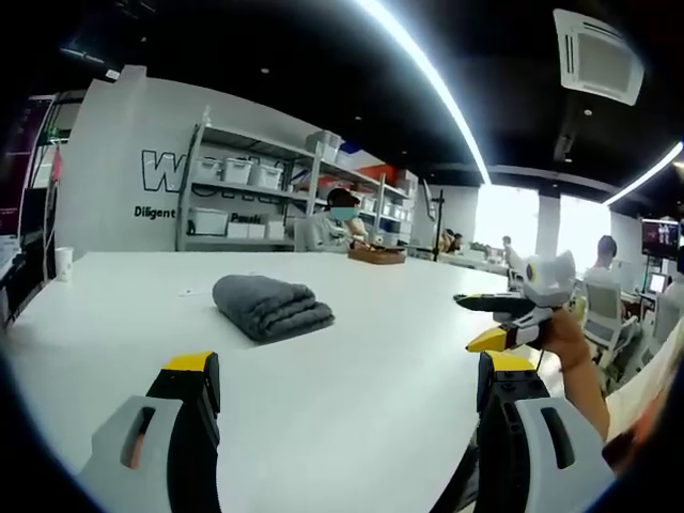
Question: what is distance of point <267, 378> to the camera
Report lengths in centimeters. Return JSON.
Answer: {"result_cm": 23.4}

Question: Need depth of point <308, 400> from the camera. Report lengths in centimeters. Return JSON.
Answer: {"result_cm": 21.2}

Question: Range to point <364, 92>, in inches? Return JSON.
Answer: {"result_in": 94.0}

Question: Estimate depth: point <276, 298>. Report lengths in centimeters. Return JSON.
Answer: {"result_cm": 34.4}

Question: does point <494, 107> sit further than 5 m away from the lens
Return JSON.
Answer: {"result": false}

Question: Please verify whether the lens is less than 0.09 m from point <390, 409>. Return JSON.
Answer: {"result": false}

